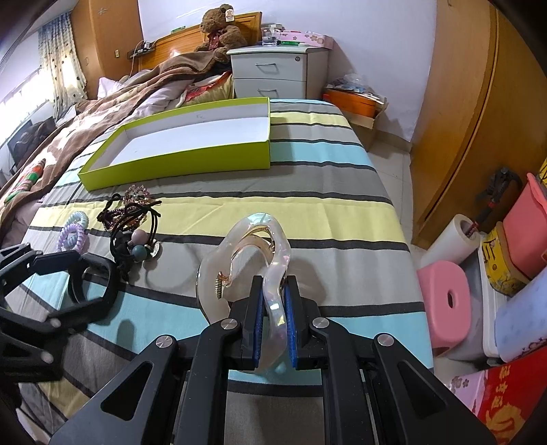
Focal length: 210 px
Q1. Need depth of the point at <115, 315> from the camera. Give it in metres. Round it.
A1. 0.12 m.

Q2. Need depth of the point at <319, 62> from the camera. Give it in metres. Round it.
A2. 0.82 m.

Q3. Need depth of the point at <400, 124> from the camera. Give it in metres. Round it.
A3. 1.05 m.

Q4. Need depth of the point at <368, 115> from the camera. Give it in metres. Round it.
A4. 0.93 m.

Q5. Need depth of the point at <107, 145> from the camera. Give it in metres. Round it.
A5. 0.25 m.

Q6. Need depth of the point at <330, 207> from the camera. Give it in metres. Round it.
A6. 0.18 m.

